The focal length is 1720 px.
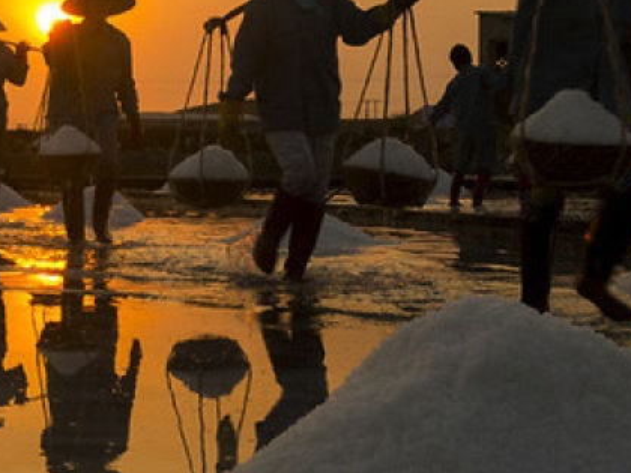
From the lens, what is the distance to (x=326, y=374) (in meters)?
5.76

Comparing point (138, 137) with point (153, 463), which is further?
point (138, 137)

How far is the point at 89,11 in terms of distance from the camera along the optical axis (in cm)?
1240

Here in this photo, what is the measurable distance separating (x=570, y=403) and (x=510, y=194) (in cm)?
2359

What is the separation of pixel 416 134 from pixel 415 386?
3175cm

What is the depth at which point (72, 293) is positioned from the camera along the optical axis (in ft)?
28.6

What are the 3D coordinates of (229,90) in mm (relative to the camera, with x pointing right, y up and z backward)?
(-462, 780, -9176)

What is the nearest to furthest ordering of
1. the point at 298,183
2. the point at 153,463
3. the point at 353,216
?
the point at 153,463
the point at 298,183
the point at 353,216

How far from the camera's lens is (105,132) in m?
12.4

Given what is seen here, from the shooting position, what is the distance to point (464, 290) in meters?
9.02

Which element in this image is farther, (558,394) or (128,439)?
(128,439)

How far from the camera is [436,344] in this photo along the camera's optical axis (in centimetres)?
362

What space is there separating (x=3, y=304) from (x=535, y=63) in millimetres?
2849

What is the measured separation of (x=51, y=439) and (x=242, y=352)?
1945 millimetres

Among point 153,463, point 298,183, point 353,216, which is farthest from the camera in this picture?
point 353,216

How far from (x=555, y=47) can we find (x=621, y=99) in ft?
2.43

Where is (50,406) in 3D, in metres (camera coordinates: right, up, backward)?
(-0.78, -0.50, -5.02)

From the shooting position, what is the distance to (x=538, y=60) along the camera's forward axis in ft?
22.7

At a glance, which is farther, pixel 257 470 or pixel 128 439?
pixel 128 439

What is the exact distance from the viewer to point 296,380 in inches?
221

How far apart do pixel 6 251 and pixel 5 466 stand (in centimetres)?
808

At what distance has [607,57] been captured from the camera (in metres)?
6.89

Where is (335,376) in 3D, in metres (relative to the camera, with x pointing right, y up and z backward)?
(0.07, -0.46, -5.71)
